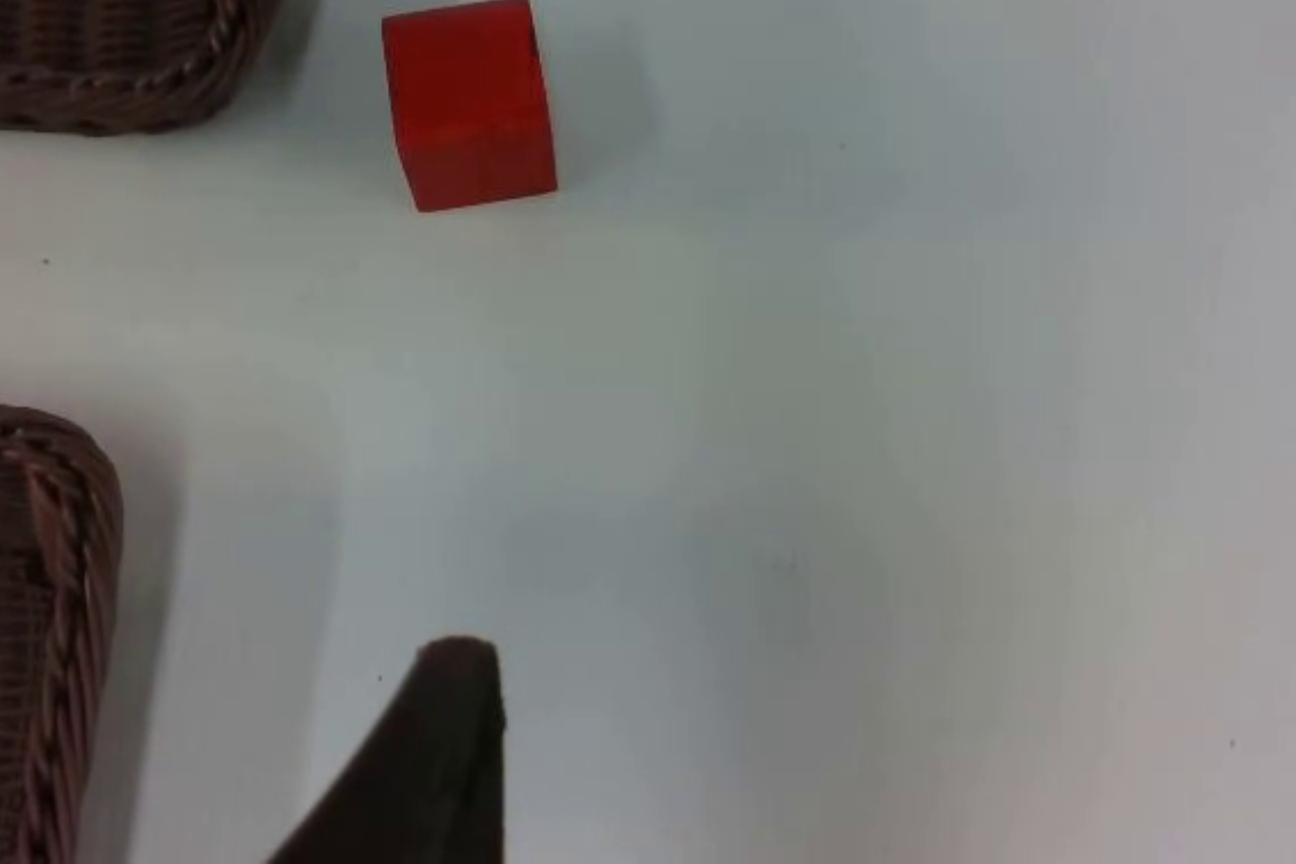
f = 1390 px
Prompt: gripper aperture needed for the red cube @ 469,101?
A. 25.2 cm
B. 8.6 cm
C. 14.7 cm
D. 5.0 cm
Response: D. 5.0 cm

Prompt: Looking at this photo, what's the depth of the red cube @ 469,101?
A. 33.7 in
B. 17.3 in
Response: B. 17.3 in

